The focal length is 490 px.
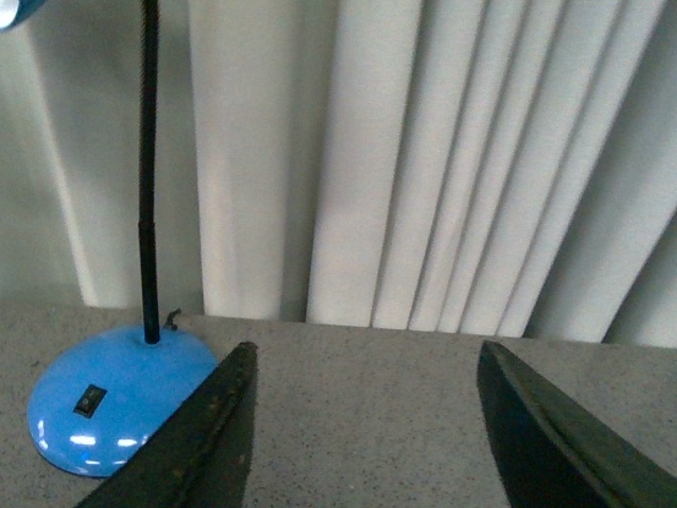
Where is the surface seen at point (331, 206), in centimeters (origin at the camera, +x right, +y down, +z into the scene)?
(-0.6, -3.9, 40.3)

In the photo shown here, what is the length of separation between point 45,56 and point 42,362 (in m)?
0.242

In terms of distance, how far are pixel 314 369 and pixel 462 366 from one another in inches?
5.28

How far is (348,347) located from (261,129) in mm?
210

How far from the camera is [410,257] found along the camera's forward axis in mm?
423

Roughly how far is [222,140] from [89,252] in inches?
6.73

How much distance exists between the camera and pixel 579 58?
323 mm

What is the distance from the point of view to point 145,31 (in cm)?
26.9

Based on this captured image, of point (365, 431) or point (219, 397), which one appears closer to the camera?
point (219, 397)

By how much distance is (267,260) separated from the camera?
438mm

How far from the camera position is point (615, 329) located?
0.517m

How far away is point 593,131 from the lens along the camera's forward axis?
0.358m

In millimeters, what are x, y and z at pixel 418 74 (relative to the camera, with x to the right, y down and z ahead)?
(54, -122, 331)

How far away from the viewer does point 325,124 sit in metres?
0.387

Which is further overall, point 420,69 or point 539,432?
point 420,69

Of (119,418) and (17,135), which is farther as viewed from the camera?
(17,135)

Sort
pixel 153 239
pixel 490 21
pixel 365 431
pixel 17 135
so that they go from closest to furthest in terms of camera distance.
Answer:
pixel 490 21 → pixel 153 239 → pixel 365 431 → pixel 17 135

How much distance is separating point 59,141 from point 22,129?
0.326 ft

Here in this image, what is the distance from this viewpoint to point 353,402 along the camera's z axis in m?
0.397

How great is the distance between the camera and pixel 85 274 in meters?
0.443

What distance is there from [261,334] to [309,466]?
5.56 inches

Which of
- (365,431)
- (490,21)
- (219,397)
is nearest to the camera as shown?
(219,397)

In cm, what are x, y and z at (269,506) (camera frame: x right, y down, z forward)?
(-4.5, 16.4, 31.6)
